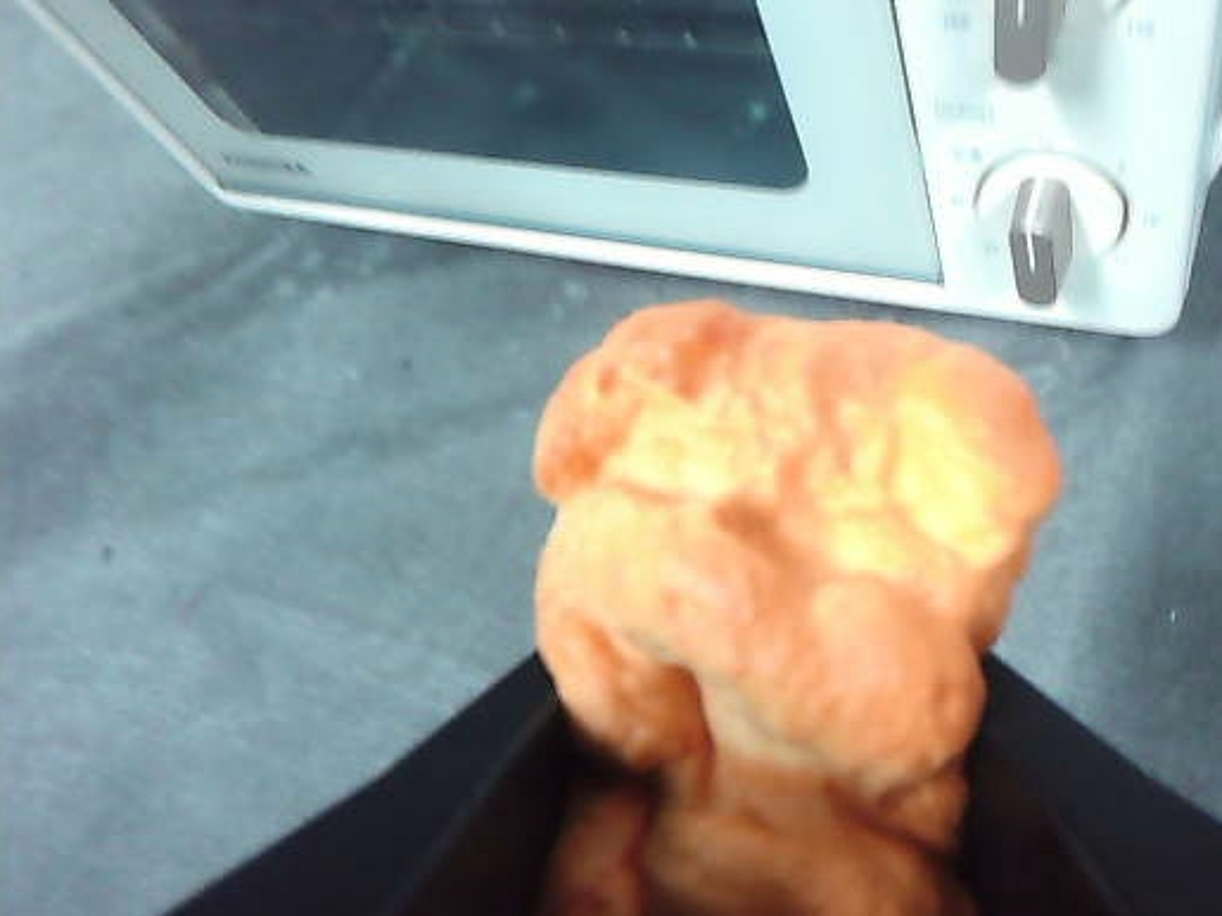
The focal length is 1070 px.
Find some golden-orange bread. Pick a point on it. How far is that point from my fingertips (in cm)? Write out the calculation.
Where the fingertips would meet: at (763, 652), depth: about 12.3 cm
Golden-orange bread: at (784, 544), depth: about 9.0 cm
Ahead = object depth - fingertip depth = 9.0 - 12.3 = -3.3 cm
Right of the fingertips: about 0.2 cm
Down from the fingertips: about -1.7 cm
Straight-line distance = sqrt(ahead^2 + right^2 + down^2) = sqrt((-3.3)^2 + 0.2^2 + (-1.7)^2) = 3.7 cm
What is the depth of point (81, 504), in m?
0.398
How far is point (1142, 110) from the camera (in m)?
0.226
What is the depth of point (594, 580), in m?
0.090
